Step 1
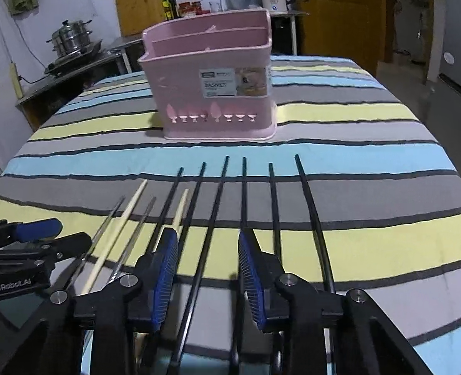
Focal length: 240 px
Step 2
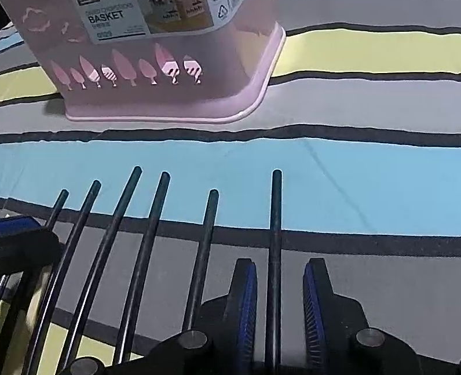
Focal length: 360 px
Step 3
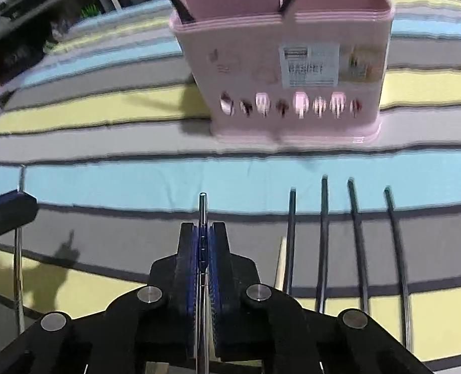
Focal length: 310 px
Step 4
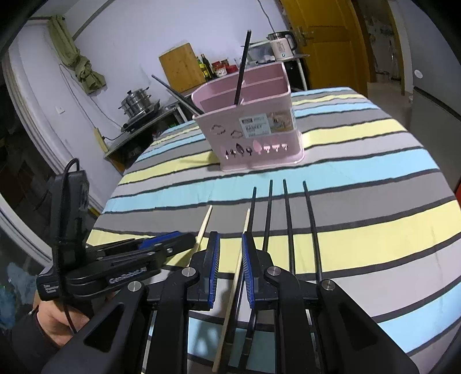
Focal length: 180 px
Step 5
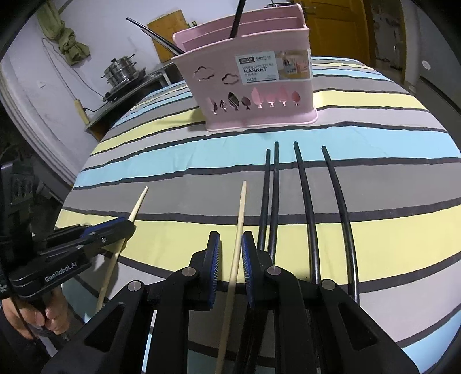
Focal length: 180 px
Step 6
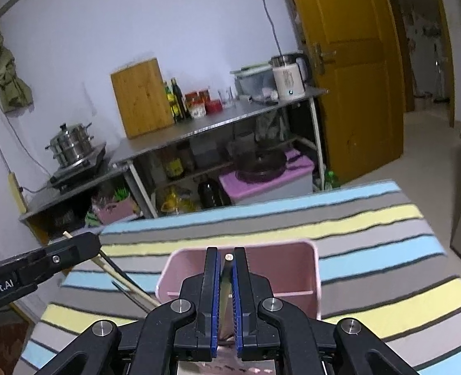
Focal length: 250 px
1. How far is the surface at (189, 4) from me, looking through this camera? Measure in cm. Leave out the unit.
128.8
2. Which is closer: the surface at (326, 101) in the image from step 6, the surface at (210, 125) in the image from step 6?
surface at (210, 125) in the image from step 6
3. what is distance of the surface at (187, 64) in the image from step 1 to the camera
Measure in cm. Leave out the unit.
21.9
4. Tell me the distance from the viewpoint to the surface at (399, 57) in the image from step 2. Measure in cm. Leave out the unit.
18.0
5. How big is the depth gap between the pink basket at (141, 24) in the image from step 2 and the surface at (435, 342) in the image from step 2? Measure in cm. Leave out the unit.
5.7
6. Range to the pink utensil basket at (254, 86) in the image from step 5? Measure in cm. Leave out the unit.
16.1
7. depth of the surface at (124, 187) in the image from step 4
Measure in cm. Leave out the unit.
44.5
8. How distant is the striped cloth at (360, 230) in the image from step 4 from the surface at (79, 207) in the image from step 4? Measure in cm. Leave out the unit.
26.1
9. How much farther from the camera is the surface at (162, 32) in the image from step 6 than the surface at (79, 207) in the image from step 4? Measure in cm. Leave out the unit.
122.6
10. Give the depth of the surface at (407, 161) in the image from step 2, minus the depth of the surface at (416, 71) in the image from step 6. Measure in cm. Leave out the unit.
-230.0
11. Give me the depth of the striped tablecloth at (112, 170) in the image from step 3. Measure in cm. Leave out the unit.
26.7
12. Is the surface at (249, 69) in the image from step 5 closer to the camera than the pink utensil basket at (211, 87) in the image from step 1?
yes
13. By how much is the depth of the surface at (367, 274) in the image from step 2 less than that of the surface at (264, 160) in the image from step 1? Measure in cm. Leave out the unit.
12.5
